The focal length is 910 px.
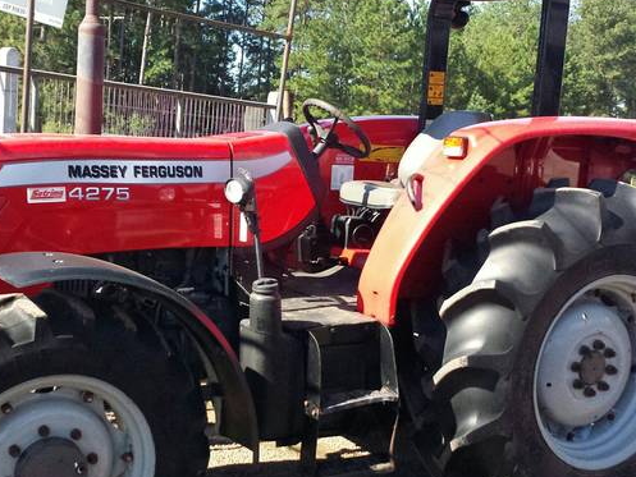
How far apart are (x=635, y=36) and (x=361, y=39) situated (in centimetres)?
2691

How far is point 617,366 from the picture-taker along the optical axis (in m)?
3.95

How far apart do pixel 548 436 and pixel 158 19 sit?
26520 mm

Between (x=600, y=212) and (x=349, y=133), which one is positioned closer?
(x=600, y=212)

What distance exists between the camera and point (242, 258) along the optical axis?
12.6ft

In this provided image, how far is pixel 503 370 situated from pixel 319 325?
0.73 metres

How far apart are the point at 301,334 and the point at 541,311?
94 cm

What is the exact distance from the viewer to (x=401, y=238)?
3.80m

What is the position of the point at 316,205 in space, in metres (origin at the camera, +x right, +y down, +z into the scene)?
(-0.01, -0.15, 4.08)

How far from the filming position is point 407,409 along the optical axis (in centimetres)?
379

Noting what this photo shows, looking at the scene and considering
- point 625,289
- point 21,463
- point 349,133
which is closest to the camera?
point 21,463

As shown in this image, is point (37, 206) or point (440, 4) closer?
point (37, 206)

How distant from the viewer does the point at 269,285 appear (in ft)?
11.3

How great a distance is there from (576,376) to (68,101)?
572 cm

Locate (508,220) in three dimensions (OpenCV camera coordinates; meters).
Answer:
(0.79, -0.07, 3.87)

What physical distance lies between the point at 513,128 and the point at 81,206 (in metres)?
1.81

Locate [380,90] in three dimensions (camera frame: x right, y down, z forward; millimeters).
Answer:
(2739, -6540, 40536)

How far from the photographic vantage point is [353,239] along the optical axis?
14.7 ft

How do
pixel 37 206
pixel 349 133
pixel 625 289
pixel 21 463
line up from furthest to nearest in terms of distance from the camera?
pixel 349 133
pixel 625 289
pixel 37 206
pixel 21 463

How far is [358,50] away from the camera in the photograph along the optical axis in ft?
134

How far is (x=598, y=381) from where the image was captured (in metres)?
3.90

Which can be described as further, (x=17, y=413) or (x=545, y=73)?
(x=545, y=73)

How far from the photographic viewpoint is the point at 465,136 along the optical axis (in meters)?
3.88
